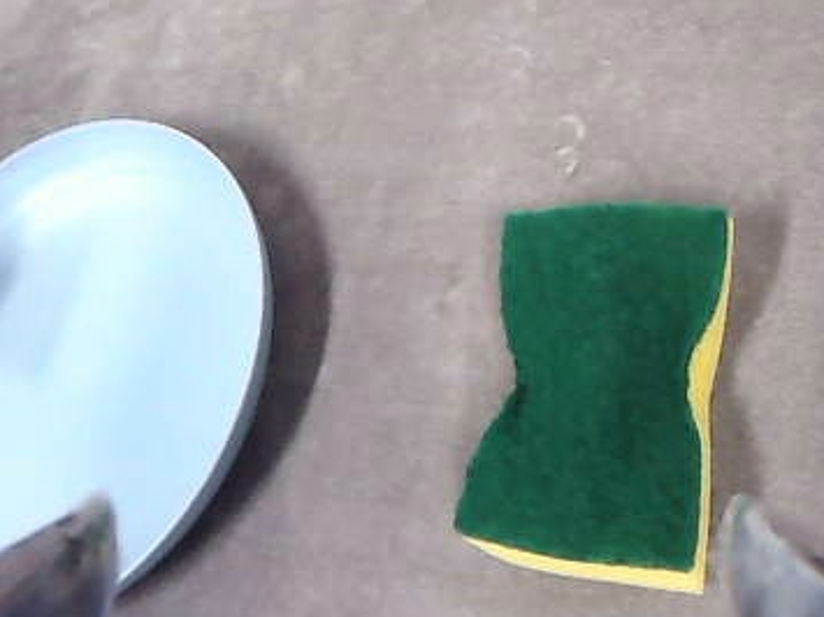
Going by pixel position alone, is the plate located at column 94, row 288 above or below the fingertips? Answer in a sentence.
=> In the picture, the plate located at column 94, row 288 is above the fingertips.
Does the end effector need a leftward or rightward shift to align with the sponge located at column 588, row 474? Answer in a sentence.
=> To bring the tool in line with the sponge located at column 588, row 474, nudge it right.
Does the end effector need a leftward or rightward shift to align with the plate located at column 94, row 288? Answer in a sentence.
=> To bring the tool in line with the plate located at column 94, row 288, nudge it left.
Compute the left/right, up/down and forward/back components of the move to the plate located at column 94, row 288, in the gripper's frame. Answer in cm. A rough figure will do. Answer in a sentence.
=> It's 13 centimetres to the left, 6 centimetres down and 28 centimetres forward.
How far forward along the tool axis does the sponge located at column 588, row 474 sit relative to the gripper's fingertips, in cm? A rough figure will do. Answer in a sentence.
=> The axial distance from the jaws to the sponge located at column 588, row 474 is 13 centimetres.
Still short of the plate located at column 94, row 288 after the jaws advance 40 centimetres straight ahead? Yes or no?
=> No
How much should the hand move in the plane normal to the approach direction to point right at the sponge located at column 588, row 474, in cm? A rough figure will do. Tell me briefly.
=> Move 4 centimetres to the right and 6 centimetres down.
